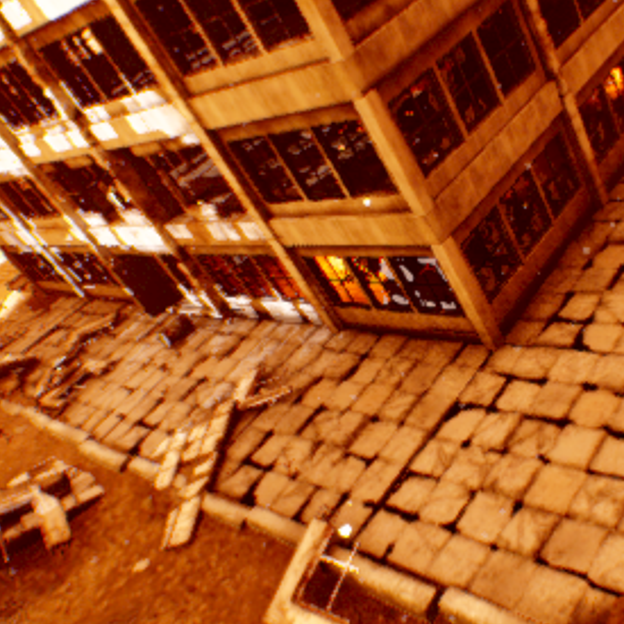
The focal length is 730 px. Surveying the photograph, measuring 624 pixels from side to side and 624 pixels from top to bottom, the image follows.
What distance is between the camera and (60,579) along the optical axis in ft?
53.4

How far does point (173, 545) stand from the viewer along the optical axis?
15.1 meters

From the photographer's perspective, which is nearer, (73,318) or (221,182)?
(221,182)

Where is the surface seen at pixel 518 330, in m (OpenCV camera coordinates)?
(4.30, 0.37, 14.39)

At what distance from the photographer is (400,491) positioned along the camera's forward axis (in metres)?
12.7

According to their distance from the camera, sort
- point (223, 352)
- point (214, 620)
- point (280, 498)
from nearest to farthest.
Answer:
1. point (214, 620)
2. point (280, 498)
3. point (223, 352)

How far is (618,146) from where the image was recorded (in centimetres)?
1682

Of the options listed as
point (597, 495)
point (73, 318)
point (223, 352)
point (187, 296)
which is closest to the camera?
point (597, 495)

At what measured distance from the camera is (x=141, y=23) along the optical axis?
586 inches

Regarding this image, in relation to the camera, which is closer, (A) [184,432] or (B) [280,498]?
(B) [280,498]

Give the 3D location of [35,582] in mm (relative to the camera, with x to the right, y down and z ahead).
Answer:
(-5400, 5526, 16547)

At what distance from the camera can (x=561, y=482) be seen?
1076 centimetres

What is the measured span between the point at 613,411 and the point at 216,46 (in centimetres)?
962

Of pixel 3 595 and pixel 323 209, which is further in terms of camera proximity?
pixel 3 595

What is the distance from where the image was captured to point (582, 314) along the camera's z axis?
1366cm

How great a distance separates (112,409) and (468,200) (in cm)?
1243

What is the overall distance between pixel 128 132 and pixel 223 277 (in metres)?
5.21

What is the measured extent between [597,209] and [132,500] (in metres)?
12.5

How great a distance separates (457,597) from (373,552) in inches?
80.7

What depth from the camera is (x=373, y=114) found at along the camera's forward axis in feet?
39.3

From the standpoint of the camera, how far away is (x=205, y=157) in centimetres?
2526

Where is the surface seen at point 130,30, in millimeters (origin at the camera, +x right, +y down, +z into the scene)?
(-3285, -5427, 14986)

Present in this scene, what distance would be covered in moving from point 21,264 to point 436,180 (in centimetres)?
2476
